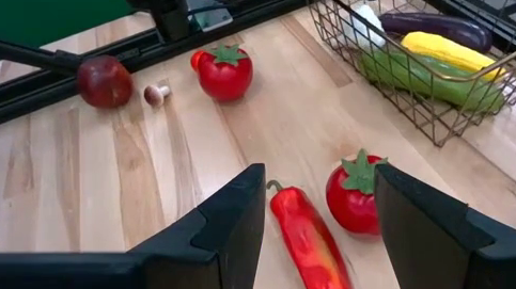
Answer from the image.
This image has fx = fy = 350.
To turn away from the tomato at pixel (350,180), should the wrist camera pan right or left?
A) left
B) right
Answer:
A) left
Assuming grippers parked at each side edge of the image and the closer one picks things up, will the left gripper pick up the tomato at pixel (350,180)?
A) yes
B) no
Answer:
B) no
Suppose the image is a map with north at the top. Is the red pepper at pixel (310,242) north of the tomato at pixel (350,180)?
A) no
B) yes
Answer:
A) no
